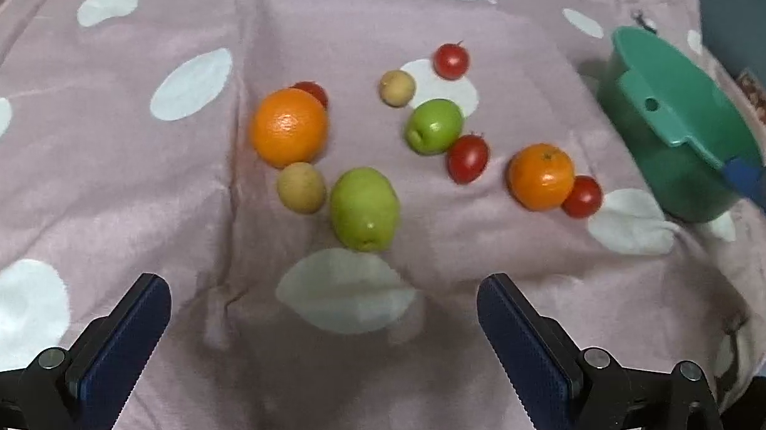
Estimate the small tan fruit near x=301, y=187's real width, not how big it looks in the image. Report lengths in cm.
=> ~2.7 cm
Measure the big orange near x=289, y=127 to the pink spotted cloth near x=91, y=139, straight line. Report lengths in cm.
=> ~14.3 cm
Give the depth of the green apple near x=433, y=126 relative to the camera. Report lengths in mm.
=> ~233 mm
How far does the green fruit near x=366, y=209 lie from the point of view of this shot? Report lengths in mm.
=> ~186 mm
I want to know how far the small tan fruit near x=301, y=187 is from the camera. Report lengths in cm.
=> ~20.6 cm
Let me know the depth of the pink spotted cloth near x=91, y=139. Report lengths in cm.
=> ~23.0 cm
